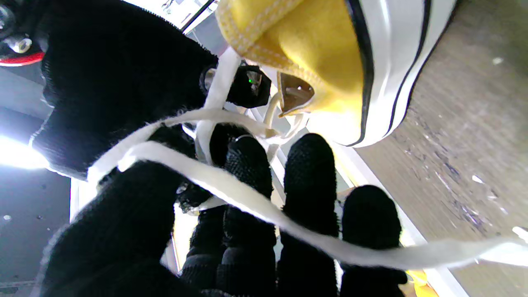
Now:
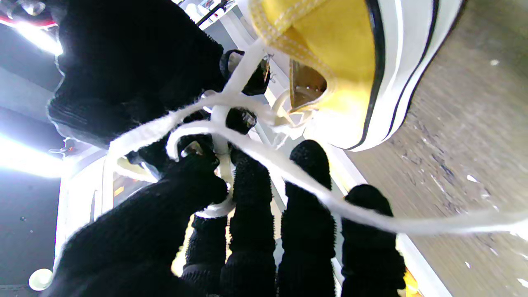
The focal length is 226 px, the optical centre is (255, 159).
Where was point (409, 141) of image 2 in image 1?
[411, 136]
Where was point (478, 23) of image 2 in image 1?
[478, 16]
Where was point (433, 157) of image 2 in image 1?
[437, 154]
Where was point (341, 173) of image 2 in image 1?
[346, 164]
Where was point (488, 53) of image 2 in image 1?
[489, 50]
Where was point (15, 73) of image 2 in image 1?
[22, 76]
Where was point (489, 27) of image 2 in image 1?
[490, 21]
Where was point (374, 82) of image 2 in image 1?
[365, 85]
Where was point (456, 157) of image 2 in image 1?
[460, 157]
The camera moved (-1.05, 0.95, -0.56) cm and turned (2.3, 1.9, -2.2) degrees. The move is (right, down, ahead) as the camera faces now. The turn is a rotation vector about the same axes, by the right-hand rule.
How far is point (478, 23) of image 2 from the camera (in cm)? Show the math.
In image 1: (478, 16)
Lens distortion: too large to triangulate
Estimated depth ≈ 8.1 cm
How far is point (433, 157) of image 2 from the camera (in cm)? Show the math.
In image 1: (437, 154)
Lens distortion: small
Corrected for the turn = (437, 154) rotated by (-2.3, -1.9, 2.2) degrees = (425, 170)
Parallax in y = 170 − 157 = 13 px
Pixels from centre = 170 − 159 = 11 px
Depth = (focal length × move down − pixels from centre × move ahead) ÷ parallax = (226 × 0.95 − 11 × (-0.56)) ÷ 13 = (214.7 − (-6.16)) ÷ 13 = 220.86 ÷ 13 = 17.0 cm
